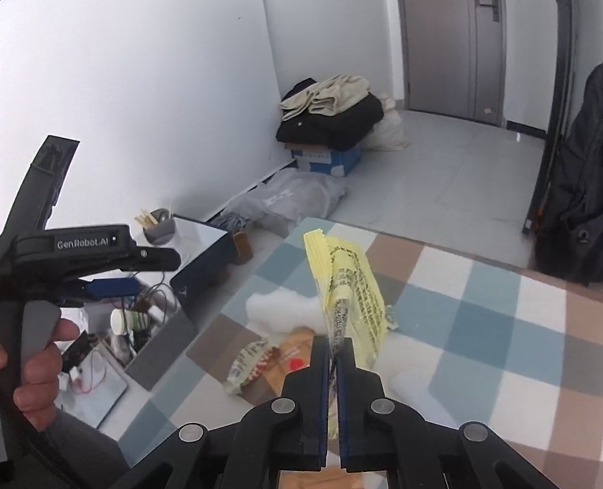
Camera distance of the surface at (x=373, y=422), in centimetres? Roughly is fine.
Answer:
~7 cm
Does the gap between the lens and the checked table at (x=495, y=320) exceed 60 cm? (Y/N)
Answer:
N
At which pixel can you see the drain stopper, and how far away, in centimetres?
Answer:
can't see any drain stopper
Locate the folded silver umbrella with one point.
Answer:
not in this picture
